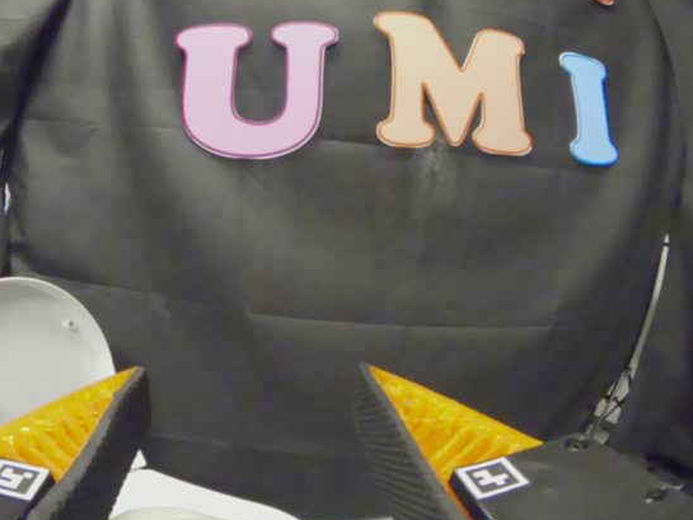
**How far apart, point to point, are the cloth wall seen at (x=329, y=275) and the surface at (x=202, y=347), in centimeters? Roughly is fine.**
about 29 cm

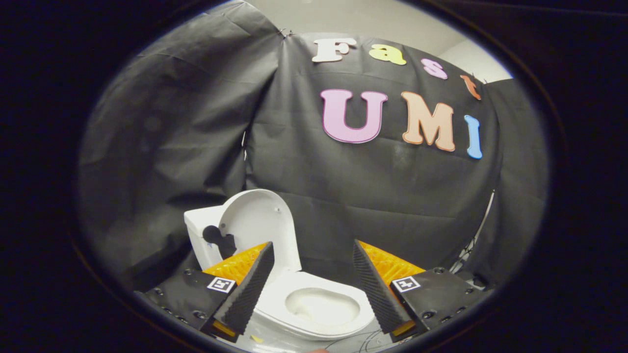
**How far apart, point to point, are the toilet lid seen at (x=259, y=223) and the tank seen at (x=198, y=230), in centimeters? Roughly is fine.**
about 21 cm

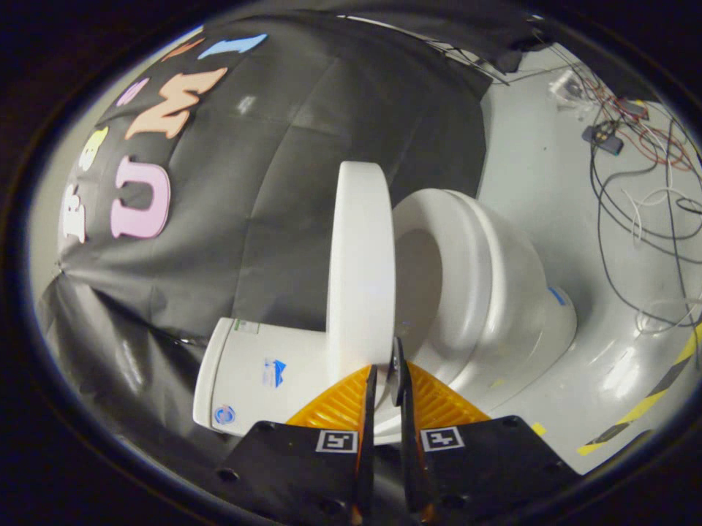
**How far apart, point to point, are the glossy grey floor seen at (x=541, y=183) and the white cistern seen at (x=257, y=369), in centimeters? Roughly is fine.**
about 85 cm

